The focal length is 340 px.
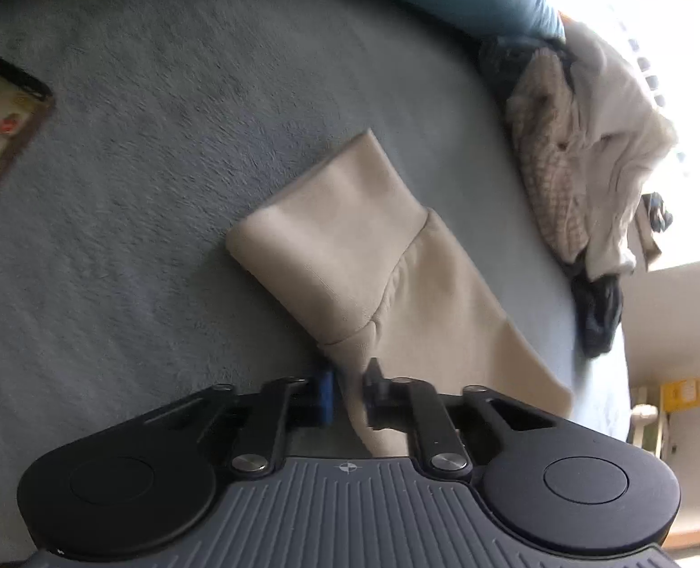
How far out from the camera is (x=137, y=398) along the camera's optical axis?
0.311 feet

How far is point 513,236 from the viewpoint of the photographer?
300 mm

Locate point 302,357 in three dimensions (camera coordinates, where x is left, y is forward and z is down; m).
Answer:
(0.020, 0.136, 0.030)

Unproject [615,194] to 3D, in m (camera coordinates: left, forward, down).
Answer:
(-0.377, 0.354, -0.127)

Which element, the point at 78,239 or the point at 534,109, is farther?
the point at 534,109

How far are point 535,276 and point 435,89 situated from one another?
0.214 meters

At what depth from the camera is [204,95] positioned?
0.419ft

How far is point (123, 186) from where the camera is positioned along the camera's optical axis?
102 mm

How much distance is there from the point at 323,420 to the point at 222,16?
21.0 centimetres

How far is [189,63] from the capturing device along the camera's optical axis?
12.3 centimetres

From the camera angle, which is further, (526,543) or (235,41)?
(235,41)

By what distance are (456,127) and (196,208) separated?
0.801 feet

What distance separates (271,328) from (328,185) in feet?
0.225

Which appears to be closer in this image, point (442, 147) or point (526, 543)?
point (526, 543)

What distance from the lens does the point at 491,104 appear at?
0.353 metres

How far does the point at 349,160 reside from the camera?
0.160 meters

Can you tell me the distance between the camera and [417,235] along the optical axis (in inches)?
7.03

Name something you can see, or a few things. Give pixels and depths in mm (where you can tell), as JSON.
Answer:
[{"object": "beige sleeve", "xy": [379, 278]}, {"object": "grey bed cover", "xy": [145, 192], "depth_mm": 108}, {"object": "blue pillow", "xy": [496, 7]}]
